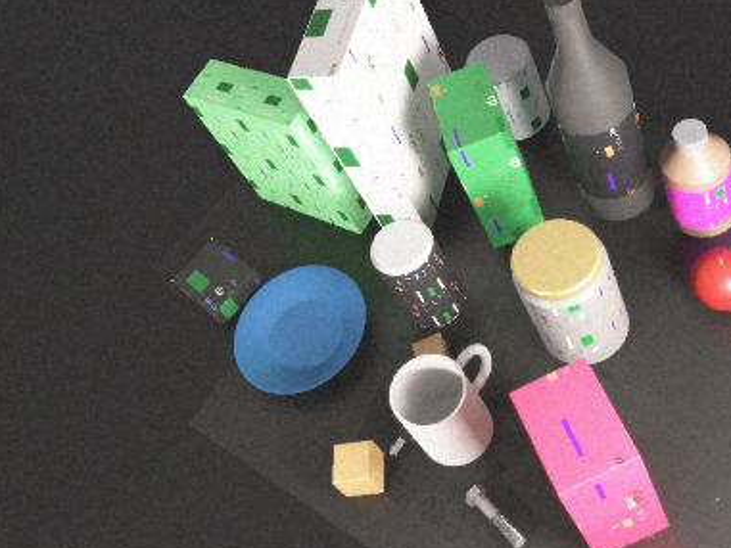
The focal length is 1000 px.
Input: Find the real distance, not the image one, between the jar at pixel (570, 290) and the can at pixel (515, 83).
Output: around 11.9 in
Input: Say the depth of the plate at pixel (300, 330).
Output: around 44.9 in
Input: Find the distance between the jar at pixel (570, 290) and the camera.
Output: around 34.9 in
